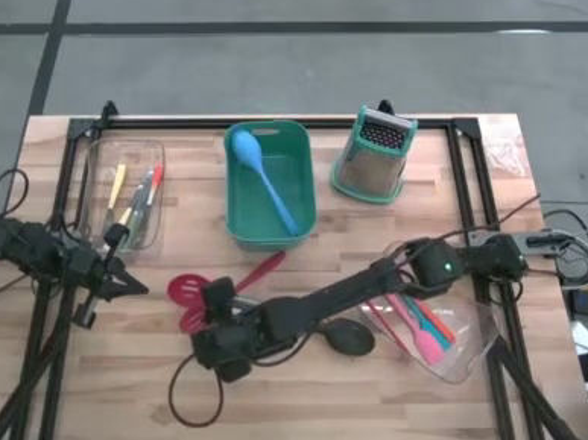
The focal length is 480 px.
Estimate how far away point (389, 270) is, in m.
0.709
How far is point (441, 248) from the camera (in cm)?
75.2
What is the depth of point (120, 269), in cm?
84.3
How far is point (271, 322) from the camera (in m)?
0.753
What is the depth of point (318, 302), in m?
0.741
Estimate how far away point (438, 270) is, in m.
0.728
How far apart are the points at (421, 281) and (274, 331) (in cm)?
23.9
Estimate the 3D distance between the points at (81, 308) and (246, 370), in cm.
32.1
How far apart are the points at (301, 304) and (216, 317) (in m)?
0.210
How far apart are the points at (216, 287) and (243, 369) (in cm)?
16.4
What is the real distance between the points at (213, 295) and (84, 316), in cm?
22.1
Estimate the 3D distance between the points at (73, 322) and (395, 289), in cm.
51.6
